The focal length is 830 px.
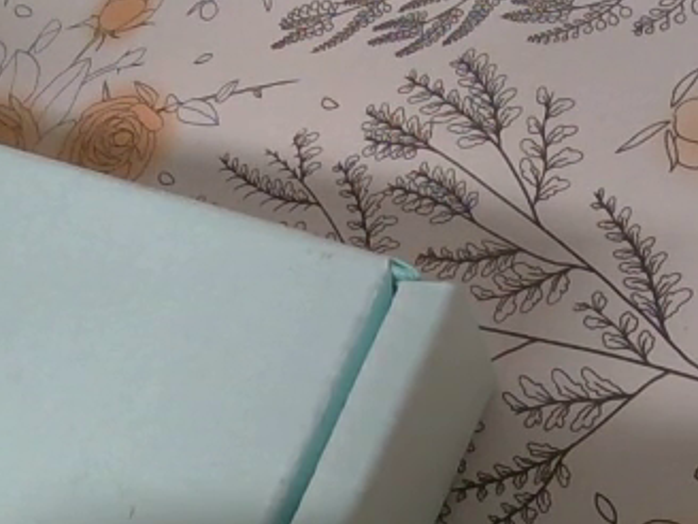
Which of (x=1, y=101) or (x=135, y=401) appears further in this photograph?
(x=1, y=101)

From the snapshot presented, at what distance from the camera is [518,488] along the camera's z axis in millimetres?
123

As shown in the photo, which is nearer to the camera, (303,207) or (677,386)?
(677,386)

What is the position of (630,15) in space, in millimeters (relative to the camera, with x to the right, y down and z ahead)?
(50, -43, 152)

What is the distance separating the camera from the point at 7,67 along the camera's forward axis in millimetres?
212

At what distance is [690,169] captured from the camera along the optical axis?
136 mm

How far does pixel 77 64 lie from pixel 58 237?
9.4 cm

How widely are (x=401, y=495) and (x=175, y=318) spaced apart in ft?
0.12

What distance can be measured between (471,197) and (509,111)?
0.02 meters

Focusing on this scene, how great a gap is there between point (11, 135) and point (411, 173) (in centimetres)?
10.4

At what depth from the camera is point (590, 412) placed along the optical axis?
12.4 cm

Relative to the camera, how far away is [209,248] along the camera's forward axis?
11.2 centimetres

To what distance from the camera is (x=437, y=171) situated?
0.502 feet

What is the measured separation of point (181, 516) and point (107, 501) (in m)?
0.01

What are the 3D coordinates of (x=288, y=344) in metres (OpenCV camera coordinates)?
(-0.007, 0.010, 0.101)

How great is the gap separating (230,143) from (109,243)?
0.198ft

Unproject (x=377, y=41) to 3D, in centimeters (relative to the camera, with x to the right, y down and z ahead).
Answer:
(0.6, -4.3, 17.1)

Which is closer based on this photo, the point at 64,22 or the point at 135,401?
the point at 135,401

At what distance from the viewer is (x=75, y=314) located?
115 millimetres

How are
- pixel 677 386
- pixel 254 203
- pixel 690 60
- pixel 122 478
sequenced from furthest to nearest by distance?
1. pixel 254 203
2. pixel 690 60
3. pixel 677 386
4. pixel 122 478

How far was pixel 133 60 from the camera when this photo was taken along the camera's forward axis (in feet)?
0.64

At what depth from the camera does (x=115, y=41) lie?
0.660ft

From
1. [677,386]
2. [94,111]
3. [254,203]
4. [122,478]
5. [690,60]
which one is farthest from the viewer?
[94,111]
